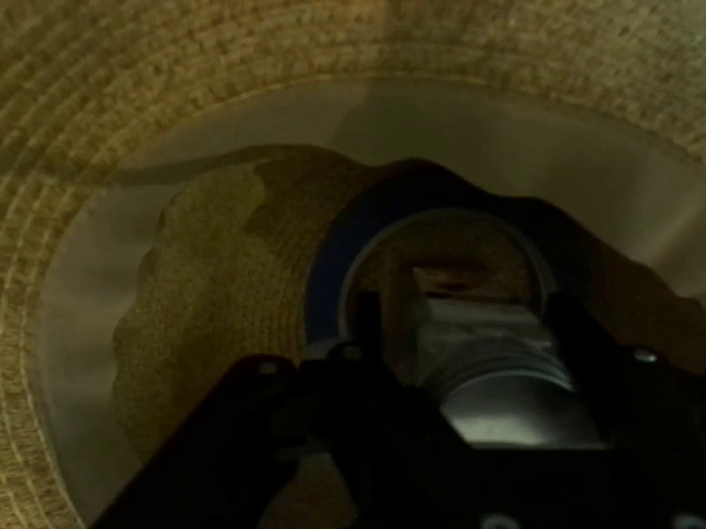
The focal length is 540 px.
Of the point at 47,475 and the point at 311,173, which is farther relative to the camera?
the point at 311,173

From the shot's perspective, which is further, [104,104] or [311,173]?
[311,173]

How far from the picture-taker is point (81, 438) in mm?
139

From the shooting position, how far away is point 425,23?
0.12 metres

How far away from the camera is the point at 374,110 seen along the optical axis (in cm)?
13.1

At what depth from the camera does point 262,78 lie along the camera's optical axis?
0.12 meters

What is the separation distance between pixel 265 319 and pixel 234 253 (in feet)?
0.11

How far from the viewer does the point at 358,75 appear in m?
0.12

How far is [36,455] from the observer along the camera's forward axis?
0.13 m

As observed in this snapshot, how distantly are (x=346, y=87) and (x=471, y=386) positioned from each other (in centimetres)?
7.6

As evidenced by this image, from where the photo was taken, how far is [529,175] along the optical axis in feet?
0.44

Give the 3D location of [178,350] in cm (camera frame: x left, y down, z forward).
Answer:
(6.1, 3.0, 18.9)

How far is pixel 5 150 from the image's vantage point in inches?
4.41

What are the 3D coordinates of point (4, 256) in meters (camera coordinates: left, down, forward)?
(0.076, -0.002, 0.120)

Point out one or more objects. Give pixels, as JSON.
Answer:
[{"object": "blue ring", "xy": [329, 287]}, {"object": "glass jar", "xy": [494, 333]}]

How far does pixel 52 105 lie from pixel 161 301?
0.251ft

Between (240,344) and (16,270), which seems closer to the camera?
(16,270)
